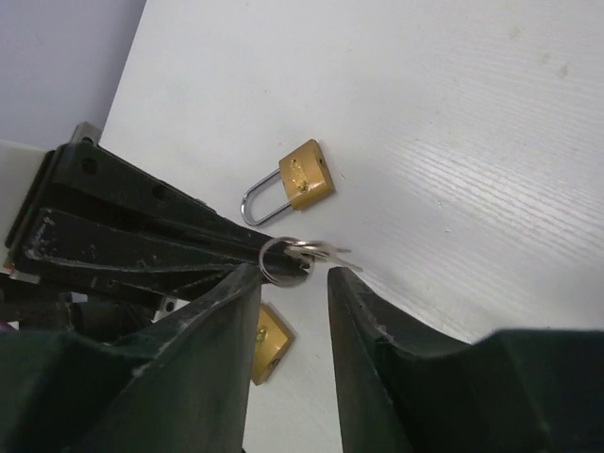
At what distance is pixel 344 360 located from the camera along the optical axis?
0.106m

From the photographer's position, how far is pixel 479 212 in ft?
0.892

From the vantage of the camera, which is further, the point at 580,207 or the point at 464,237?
the point at 464,237

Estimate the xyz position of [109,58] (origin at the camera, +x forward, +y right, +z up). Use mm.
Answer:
(648, -335, 291)

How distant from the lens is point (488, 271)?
265 mm

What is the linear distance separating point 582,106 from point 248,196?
0.996ft

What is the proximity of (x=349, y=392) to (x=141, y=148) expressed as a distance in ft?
1.861

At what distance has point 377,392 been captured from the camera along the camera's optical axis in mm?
65

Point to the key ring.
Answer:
(276,260)

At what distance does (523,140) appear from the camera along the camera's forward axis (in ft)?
0.850

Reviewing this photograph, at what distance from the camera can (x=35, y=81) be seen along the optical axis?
1.940 feet

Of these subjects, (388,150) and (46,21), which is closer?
(388,150)

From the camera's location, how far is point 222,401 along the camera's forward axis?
0.082 m

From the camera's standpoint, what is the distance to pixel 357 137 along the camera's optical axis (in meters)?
0.341

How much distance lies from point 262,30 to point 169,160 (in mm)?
217

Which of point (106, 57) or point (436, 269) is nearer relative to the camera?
point (436, 269)

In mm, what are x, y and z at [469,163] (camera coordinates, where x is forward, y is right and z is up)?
(280, 129, 45)

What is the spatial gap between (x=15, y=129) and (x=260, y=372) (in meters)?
0.576
